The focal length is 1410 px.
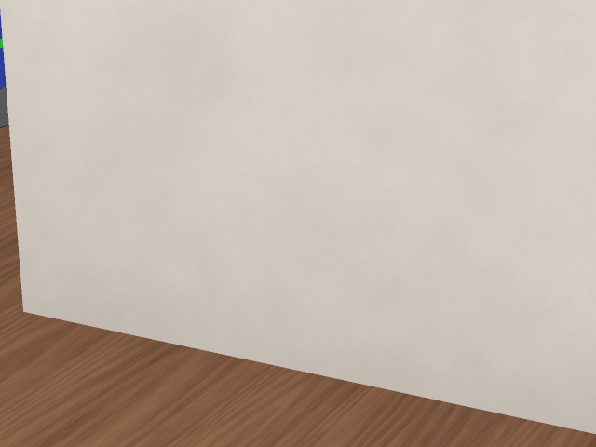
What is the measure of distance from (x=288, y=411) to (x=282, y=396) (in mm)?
12

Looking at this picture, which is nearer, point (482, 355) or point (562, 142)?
point (562, 142)

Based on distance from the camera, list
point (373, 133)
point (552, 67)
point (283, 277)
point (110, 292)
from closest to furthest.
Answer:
1. point (552, 67)
2. point (373, 133)
3. point (283, 277)
4. point (110, 292)

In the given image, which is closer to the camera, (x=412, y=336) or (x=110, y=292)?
(x=412, y=336)

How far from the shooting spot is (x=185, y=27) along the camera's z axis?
530 mm

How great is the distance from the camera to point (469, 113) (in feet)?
1.622

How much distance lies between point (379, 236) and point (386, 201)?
14 millimetres

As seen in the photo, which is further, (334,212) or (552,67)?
(334,212)

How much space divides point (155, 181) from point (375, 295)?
0.327 feet

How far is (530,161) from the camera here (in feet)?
1.612

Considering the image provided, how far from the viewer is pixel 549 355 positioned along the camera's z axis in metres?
0.514

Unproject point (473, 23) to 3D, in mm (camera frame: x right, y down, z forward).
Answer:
(60, -68, 483)

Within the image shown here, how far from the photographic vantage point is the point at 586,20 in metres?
0.466

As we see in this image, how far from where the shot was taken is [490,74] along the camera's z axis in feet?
1.596

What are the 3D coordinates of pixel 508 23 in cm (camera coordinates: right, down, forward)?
(7.1, -6.7, 47.7)

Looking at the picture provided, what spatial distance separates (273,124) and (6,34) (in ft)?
0.393

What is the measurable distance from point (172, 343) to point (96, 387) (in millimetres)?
46

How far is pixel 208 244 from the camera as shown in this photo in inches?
22.02

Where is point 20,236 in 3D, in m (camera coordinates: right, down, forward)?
(-0.118, 0.005, 0.598)

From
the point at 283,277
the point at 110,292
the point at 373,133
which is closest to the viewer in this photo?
the point at 373,133

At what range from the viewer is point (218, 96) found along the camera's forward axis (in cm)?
53.4

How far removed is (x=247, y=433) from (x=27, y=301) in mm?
141

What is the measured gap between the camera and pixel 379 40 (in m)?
0.499
